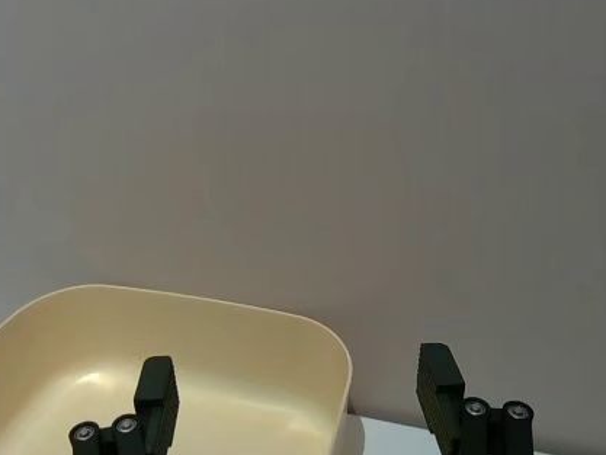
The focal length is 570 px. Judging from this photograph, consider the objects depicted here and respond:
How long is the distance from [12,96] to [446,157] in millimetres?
260

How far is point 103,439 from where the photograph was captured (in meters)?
0.144

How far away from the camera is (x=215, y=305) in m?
0.389

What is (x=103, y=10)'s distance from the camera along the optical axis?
0.972 ft

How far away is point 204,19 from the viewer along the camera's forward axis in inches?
11.14

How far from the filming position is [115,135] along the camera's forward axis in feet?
1.114

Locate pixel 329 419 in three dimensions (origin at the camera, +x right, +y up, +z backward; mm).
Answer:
(18, -131, -387)

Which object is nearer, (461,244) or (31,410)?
(461,244)

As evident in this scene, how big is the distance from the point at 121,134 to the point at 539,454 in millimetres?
335

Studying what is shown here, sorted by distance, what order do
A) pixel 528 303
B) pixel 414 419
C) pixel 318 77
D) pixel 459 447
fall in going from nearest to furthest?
pixel 459 447 → pixel 318 77 → pixel 528 303 → pixel 414 419

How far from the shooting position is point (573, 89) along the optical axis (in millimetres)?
252

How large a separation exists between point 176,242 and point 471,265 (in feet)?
0.607

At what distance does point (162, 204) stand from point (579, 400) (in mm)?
282

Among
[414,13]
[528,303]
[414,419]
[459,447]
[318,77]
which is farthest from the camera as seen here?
[414,419]

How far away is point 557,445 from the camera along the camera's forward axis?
0.371 metres

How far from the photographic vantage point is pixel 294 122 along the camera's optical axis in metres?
0.300

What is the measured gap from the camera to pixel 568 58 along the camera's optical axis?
0.245m

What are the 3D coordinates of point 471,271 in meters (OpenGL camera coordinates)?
(0.093, -0.024, -0.318)

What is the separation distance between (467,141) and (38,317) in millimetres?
314

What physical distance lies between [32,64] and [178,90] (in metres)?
0.093

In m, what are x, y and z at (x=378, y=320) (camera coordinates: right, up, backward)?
(0.047, -0.058, -0.358)

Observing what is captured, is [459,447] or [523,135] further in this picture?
[523,135]
